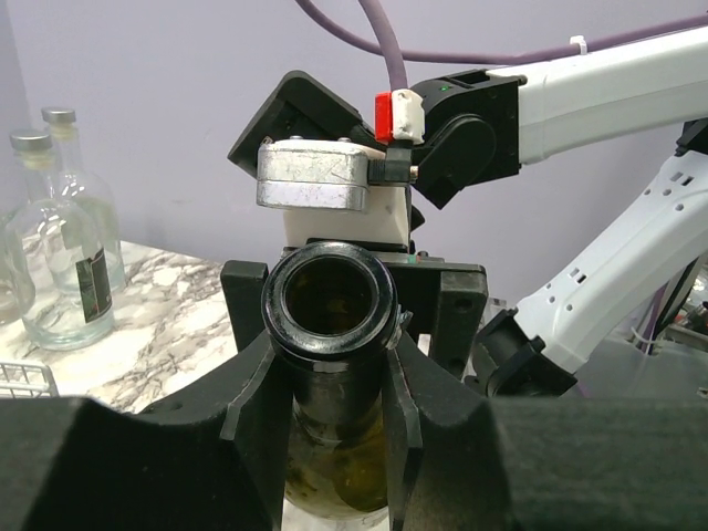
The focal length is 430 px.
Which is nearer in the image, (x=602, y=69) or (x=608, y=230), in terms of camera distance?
(x=602, y=69)

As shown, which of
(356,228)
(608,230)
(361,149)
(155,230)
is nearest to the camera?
(361,149)

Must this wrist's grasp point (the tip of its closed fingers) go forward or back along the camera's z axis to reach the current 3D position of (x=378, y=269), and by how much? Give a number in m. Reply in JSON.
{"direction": "back", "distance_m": 0.045}

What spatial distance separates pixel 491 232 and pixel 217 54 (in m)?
0.48

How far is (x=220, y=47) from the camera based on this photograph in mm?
616

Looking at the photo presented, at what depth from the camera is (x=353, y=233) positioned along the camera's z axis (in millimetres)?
207

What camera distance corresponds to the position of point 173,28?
61.6cm

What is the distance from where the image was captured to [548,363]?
365 millimetres

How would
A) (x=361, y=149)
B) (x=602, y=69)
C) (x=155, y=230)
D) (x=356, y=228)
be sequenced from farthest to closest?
(x=155, y=230), (x=602, y=69), (x=356, y=228), (x=361, y=149)

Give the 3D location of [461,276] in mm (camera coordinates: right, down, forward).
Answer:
(47, 2, 195)

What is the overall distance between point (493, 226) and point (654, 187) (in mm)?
311

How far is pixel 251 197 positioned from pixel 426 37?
1.161ft

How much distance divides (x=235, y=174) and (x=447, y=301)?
0.58 meters

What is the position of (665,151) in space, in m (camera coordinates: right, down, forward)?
(0.409, -0.159, 0.570)

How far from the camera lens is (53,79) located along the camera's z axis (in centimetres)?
68.0

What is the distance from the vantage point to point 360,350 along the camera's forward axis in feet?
0.31

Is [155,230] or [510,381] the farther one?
[155,230]

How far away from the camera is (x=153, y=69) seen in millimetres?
647

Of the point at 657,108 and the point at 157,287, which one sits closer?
the point at 657,108

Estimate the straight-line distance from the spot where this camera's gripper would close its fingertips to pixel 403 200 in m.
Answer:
0.08

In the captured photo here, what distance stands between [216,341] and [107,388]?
5.20 inches

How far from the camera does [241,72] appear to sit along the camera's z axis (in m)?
0.63

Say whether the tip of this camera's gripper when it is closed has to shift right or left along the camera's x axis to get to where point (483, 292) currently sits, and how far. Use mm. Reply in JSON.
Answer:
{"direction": "right", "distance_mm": 62}

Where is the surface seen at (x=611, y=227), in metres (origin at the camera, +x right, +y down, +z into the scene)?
(0.216, -0.037, 0.367)

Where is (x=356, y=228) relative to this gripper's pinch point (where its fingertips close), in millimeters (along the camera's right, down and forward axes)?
(6, -39, 56)

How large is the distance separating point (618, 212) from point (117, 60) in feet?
2.55

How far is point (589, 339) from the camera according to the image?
14.37 inches
